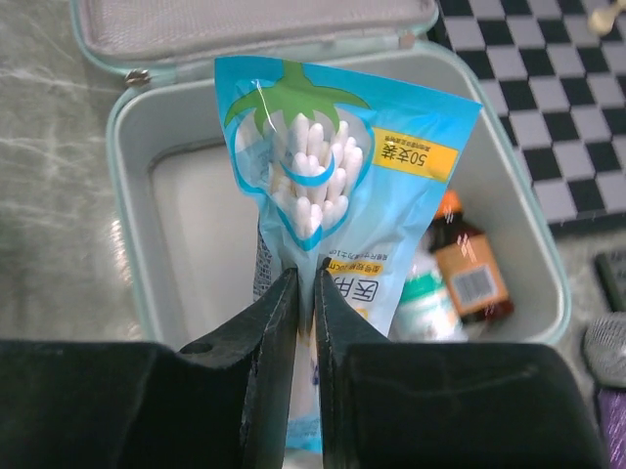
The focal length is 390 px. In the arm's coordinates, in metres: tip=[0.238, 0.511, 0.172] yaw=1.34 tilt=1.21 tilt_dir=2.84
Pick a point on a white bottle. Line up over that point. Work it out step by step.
White bottle: at (425, 298)
Going straight down, the gripper lands at: (306, 280)
Gap right in the image ≈ 0.097 m
Gap up in the image ≈ 0.011 m (measured parallel to the ground, though from here the point appears below the landing spot)
Image right, in the arm's axes = (cos(yaw), sin(yaw)) = (cos(1.34), sin(1.34)) = (0.229, 0.973)
Image up, in the arm's axes = (-sin(yaw), cos(yaw)) = (-0.973, 0.229)
Move = gap right × image right + gap up × image up = 0.097 × (0.229, 0.973) + 0.011 × (-0.973, 0.229) = (0.012, 0.097) m
Target = tip + move = (0.238, 0.511) + (0.012, 0.097) = (0.250, 0.608) m
Distance to move = √(0.012² + 0.097²) = 0.098 m
Lined up before the move (within 0.02 m)? 0.098 ≥ 0.02, so no
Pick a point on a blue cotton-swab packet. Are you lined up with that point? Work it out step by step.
Blue cotton-swab packet: at (342, 165)
Going straight down, the gripper lands at: (306, 280)
Gap right in the image ≈ 0.009 m
Gap up in the image ≈ 0.036 m
Image right, in the arm's axes = (cos(yaw), sin(yaw)) = (cos(1.34), sin(1.34)) = (0.229, 0.973)
Image up, in the arm's axes = (-sin(yaw), cos(yaw)) = (-0.973, 0.229)
Move = gap right × image right + gap up × image up = 0.009 × (0.229, 0.973) + 0.036 × (-0.973, 0.229) = (-0.033, 0.017) m
Target = tip + move = (0.238, 0.511) + (-0.033, 0.017) = (0.205, 0.528) m
Distance to move = √((-0.033)² + 0.017²) = 0.037 m
Lined up (within 0.02 m)? 0.037 ≥ 0.02, so no
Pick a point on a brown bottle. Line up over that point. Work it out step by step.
Brown bottle: at (469, 269)
Going straight down, the gripper lands at: (306, 280)
Gap right in the image ≈ 0.133 m
Gap up in the image ≈ 0.033 m
Image right, in the arm's axes = (cos(yaw), sin(yaw)) = (cos(1.34), sin(1.34)) = (0.229, 0.973)
Image up, in the arm's axes = (-sin(yaw), cos(yaw)) = (-0.973, 0.229)
Move = gap right × image right + gap up × image up = 0.133 × (0.229, 0.973) + 0.033 × (-0.973, 0.229) = (-0.002, 0.137) m
Target = tip + move = (0.238, 0.511) + (-0.002, 0.137) = (0.236, 0.648) m
Distance to move = √((-0.002)² + 0.137²) = 0.137 m
Lined up before the move (within 0.02 m)? 0.137 ≥ 0.02, so no
